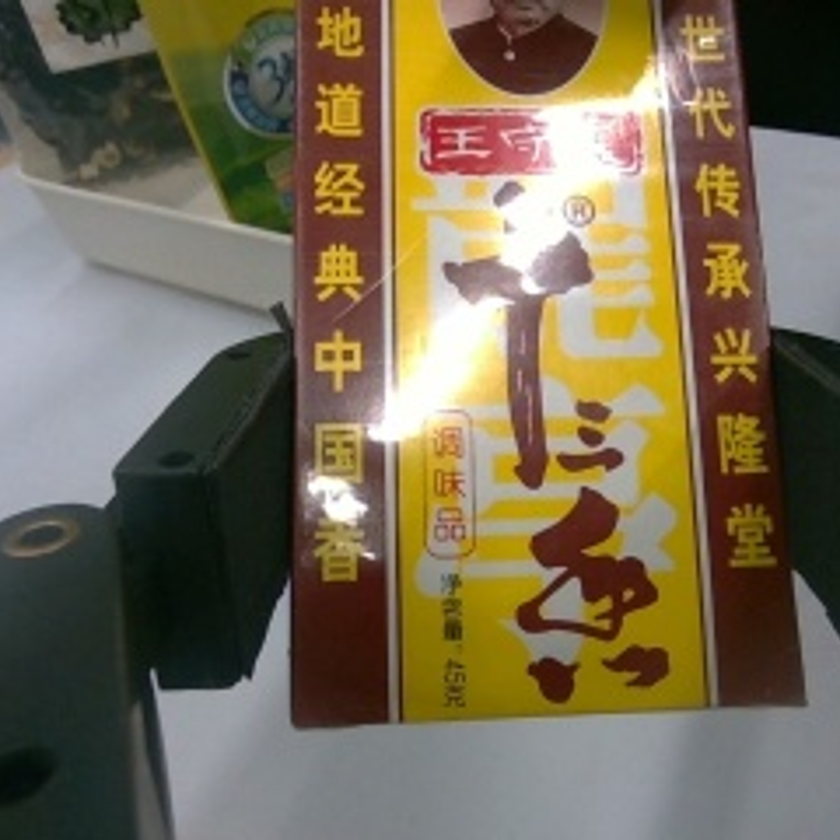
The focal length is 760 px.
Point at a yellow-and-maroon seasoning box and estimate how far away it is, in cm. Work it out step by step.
Position in the image: (540, 568)
Edges: (298, 364), (767, 341)
Size in the image = √((767 − 298)² + (364 − 341)²) = 470 px
Real size ≈ 5.2 cm
Distance = focal length × real size / size in the image = 760 × 5.2 / 470 = 8.4 cm
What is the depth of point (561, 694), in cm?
7.7
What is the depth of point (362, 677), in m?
0.08
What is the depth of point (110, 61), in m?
0.31
